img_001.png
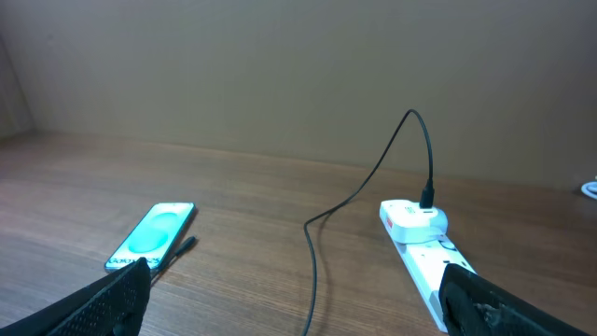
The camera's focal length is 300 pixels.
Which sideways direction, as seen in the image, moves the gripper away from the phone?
right
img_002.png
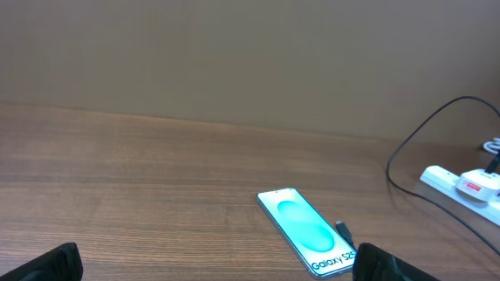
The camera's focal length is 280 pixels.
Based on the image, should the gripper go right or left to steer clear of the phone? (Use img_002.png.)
left
